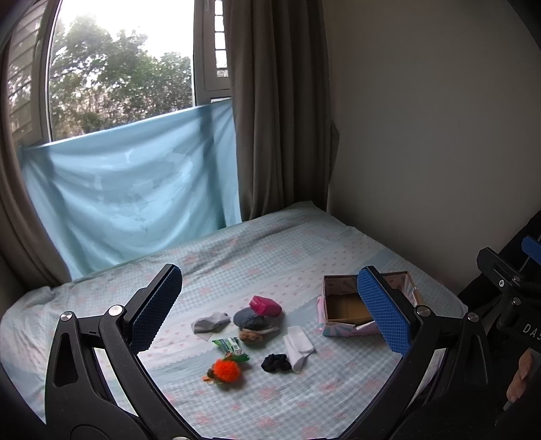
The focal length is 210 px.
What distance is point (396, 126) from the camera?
30.80 inches

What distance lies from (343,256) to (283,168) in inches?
23.27

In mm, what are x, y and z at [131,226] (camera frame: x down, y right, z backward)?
(105, -777, -971)

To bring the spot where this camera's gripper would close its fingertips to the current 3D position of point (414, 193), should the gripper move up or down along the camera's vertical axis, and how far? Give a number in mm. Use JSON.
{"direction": "up", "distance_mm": 101}

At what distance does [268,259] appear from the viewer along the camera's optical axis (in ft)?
2.85

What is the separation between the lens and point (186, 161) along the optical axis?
1032 millimetres

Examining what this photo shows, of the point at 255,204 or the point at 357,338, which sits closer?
the point at 357,338

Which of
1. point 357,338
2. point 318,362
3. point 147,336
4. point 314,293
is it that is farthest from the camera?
point 314,293

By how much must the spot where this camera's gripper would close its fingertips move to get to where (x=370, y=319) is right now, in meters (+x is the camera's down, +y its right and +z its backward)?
(0.279, 0.280, -0.350)

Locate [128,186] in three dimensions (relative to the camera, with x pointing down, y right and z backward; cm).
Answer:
(-11.0, -73.6, -89.5)

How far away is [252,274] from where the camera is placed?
0.79 meters

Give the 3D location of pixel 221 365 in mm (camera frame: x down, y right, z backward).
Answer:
(415, -131, -421)

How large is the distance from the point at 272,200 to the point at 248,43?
84.3 cm

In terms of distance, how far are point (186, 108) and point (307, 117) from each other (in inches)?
26.16

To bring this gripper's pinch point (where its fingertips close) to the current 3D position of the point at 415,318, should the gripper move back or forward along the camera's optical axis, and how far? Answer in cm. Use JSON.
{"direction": "back", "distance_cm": 6.8}

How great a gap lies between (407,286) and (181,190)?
45.44 inches

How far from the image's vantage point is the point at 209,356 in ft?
1.60

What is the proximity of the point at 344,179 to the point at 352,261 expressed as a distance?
534 millimetres

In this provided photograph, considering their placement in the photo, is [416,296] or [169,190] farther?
[169,190]

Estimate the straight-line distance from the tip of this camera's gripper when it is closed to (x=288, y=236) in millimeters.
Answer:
867

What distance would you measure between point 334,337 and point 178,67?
1352 mm

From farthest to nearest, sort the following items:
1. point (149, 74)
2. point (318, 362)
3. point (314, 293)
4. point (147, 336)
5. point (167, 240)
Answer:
1. point (167, 240)
2. point (149, 74)
3. point (314, 293)
4. point (318, 362)
5. point (147, 336)

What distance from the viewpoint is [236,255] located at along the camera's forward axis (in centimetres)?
87.6

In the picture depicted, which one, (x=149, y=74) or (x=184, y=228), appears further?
(x=184, y=228)

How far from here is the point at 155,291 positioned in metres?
0.08

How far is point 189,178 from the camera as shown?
1.08 metres

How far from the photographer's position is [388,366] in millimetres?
400
